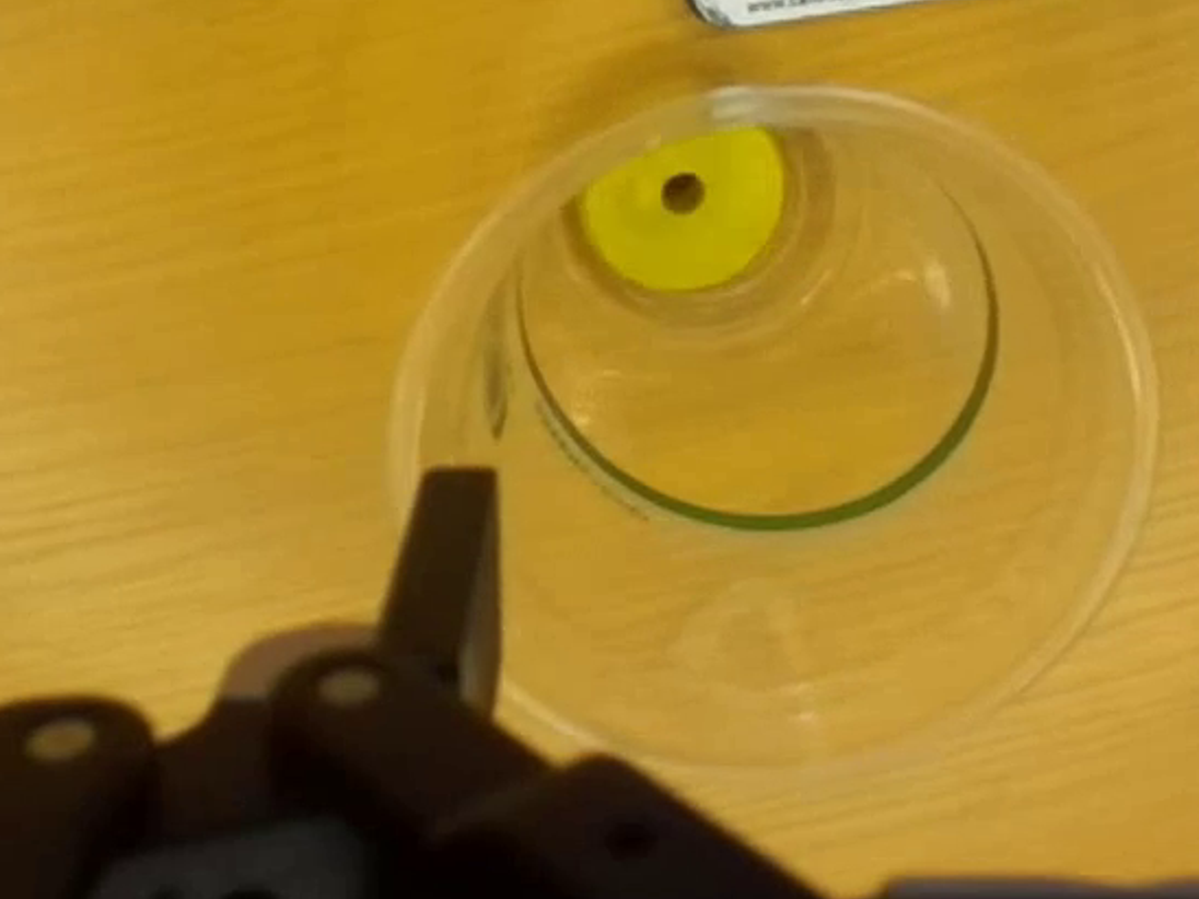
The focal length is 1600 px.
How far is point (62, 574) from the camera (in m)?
0.320
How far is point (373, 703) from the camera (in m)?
0.113
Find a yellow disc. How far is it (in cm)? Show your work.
Location: (679, 213)
Endpoints: (595, 252), (785, 180)
Apparent size = √((785 - 595)² + (252 - 180)²) = 203 px
Physical size ≈ 3.6 cm
Distance from the camera = focal length × physical size / apparent size = 1600 × 3.6 / 203 = 28.4 cm
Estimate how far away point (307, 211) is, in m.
0.294
